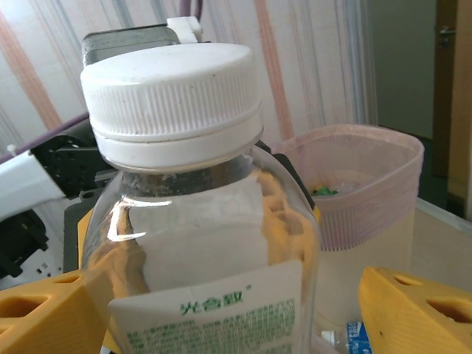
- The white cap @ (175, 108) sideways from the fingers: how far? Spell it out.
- left by fourteen millimetres
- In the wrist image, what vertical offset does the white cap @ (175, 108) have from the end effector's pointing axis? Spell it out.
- up by fifty-six millimetres
